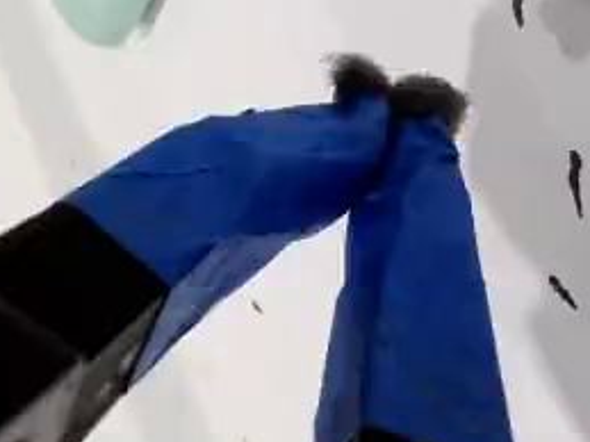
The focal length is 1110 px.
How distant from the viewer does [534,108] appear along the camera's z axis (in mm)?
180

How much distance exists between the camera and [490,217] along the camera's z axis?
0.630 ft

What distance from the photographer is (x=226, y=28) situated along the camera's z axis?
25.1cm

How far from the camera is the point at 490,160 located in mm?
190

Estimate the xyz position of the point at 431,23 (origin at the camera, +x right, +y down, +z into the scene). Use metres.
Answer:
(0.024, -0.035, 0.196)

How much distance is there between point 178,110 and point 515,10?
11.5 cm

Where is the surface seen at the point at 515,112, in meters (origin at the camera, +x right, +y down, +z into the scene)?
(0.037, -0.018, 0.183)

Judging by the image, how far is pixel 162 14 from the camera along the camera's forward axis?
27.4 cm

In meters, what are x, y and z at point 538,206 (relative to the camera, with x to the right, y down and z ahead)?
(0.040, -0.002, 0.182)

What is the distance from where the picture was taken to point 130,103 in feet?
0.966

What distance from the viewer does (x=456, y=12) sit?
0.626 feet

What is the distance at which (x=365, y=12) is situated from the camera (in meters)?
0.211

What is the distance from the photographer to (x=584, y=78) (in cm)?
17.0
